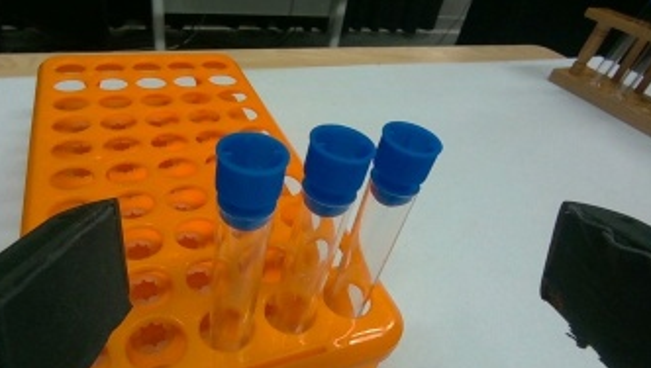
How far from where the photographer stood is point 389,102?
0.410 m

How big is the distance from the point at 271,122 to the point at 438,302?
5.34 inches

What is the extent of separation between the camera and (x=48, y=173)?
0.581 ft

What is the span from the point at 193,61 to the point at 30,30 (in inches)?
75.53

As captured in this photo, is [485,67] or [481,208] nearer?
[481,208]

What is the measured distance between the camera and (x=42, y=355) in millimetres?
57

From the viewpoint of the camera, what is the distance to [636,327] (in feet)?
0.227

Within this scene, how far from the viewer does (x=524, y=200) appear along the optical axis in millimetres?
322

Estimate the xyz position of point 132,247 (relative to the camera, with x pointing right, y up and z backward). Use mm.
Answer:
(-75, -25, -159)

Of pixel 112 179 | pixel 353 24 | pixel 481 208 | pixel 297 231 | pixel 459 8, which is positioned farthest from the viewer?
pixel 459 8

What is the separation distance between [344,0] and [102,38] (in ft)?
3.175

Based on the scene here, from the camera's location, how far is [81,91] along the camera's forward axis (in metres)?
0.238

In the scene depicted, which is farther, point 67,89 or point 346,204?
point 67,89

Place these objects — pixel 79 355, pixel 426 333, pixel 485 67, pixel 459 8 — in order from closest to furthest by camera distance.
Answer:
pixel 79 355, pixel 426 333, pixel 485 67, pixel 459 8

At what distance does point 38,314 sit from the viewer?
0.057m

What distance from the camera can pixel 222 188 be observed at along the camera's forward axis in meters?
0.093

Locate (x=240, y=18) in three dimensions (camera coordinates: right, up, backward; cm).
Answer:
(-43.1, 83.2, -214.6)

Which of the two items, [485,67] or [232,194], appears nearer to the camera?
[232,194]

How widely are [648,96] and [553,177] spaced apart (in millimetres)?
256

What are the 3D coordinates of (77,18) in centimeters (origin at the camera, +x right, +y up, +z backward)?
(-88.5, 59.2, -147.3)

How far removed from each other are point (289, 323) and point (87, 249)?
0.084 meters

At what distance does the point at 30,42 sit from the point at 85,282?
2.058 meters

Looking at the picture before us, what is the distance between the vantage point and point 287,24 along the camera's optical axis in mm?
2265
